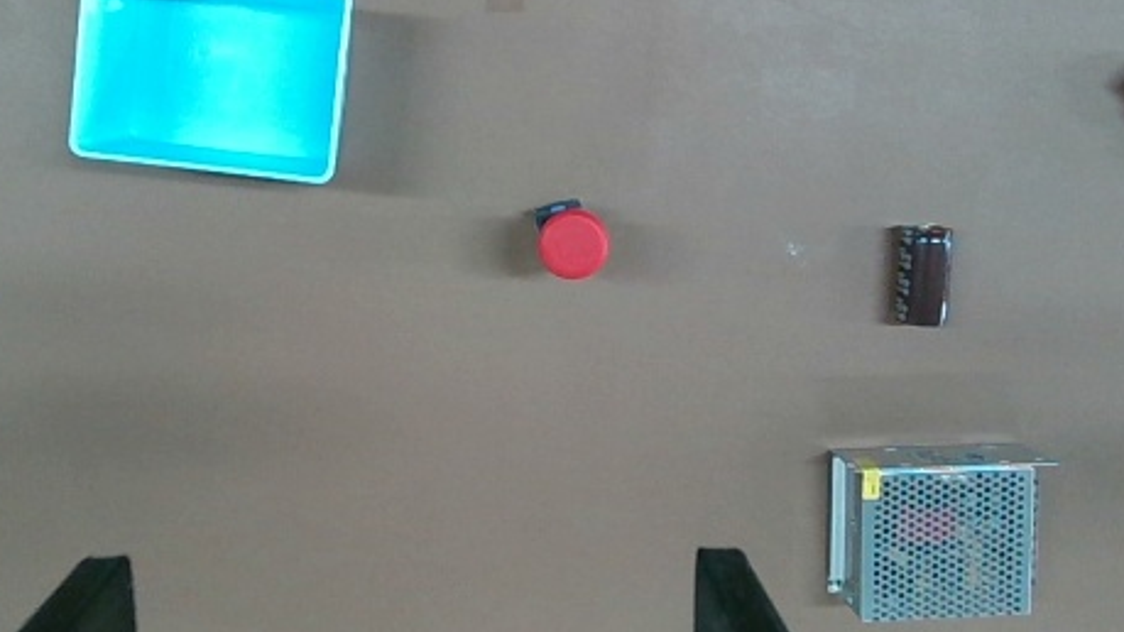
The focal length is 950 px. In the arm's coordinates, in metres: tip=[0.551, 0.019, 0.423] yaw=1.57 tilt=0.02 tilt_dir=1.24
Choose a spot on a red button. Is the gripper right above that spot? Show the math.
Red button: at (571, 246)
Spot straight below the gripper: (450, 250)
Error right in the picture ~ 0.067 m
Error up in the picture ~ 0.011 m
Picture right, in the arm's axes = (cos(yaw), sin(yaw)) = (cos(1.57), sin(1.57)) = (0.001, 1.000)
Picture up, in the arm's axes = (-sin(yaw), cos(yaw)) = (-1.000, 0.001)
Move = error right * picture right + error up * picture up = 0.067 * (0.001, 1.000) + 0.011 * (-1.000, 0.001) = (-0.011, 0.067) m
Target = tip + move = (0.551, 0.019) + (-0.011, 0.067) = (0.540, 0.086) m
Distance to move = sqrt((-0.011)**2 + 0.067**2) = 0.068 m
Lined up (within 0.02 m)? 0.068 >= 0.02, so no
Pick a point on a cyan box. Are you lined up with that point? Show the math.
Cyan box: at (211, 160)
Spot straight below the gripper: (450, 250)
Error right in the picture ~ -0.136 m
Error up in the picture ~ 0.061 m
Picture right, in the arm's axes = (cos(yaw), sin(yaw)) = (cos(1.57), sin(1.57)) = (0.001, 1.000)
Picture up, in the arm's axes = (-sin(yaw), cos(yaw)) = (-1.000, 0.001)
Move = error right * picture right + error up * picture up = -0.136 * (0.001, 1.000) + 0.061 * (-1.000, 0.001) = (-0.061, -0.136) m
Target = tip + move = (0.551, 0.019) + (-0.061, -0.136) = (0.490, -0.117) m
Distance to move = sqrt((-0.061)**2 + (-0.136)**2) = 0.149 m
Lined up (within 0.02 m)? 0.149 >= 0.02, so no
